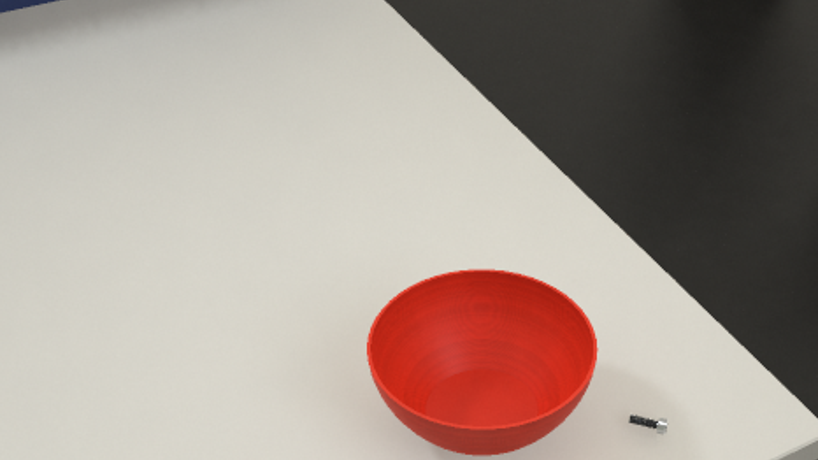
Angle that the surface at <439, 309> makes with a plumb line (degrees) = 24
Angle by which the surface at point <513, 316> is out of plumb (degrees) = 28
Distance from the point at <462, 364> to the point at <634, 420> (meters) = 0.149
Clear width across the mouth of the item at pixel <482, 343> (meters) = 0.168
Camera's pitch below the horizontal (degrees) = 38
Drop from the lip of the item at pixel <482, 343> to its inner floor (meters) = 0.072
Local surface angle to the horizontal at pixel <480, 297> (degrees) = 70
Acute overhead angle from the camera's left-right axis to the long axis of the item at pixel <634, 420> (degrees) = 21
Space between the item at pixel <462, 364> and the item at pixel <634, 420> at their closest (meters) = 0.050
